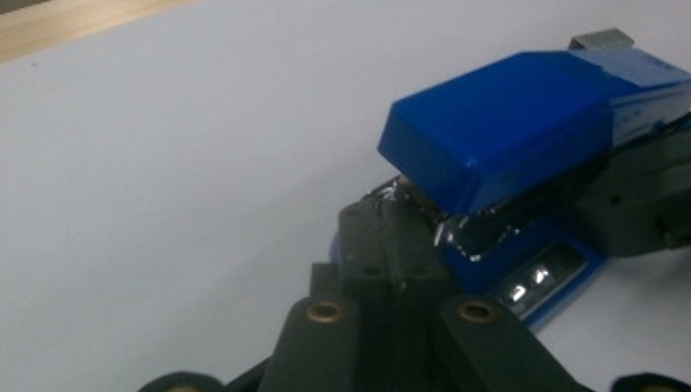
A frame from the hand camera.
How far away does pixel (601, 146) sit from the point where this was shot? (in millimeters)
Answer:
102
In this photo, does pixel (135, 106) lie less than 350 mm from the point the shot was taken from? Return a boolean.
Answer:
True
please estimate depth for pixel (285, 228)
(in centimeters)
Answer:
14.5
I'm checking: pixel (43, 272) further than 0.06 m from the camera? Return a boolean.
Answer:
True
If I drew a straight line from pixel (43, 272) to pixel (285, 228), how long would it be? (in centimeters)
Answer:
7.3
